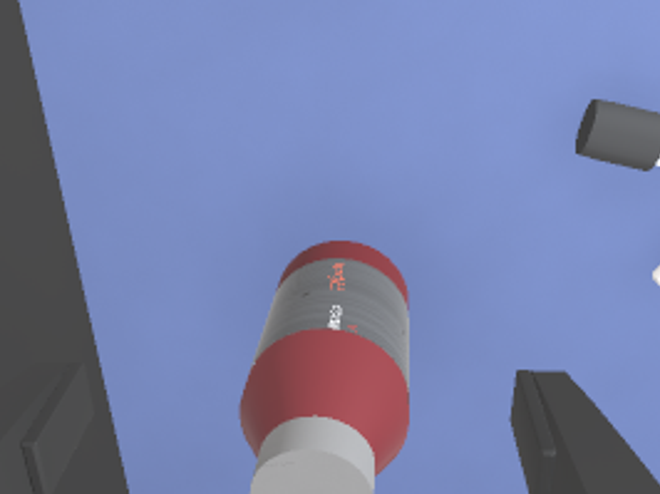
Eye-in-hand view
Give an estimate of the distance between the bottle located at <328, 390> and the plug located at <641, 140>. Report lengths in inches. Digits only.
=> 4.8
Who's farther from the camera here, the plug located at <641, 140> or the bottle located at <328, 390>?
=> plug
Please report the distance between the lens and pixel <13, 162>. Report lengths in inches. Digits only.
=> 10.6
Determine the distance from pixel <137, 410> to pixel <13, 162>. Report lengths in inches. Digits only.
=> 4.1
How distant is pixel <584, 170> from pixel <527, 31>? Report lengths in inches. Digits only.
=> 1.9
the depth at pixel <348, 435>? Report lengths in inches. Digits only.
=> 7.3
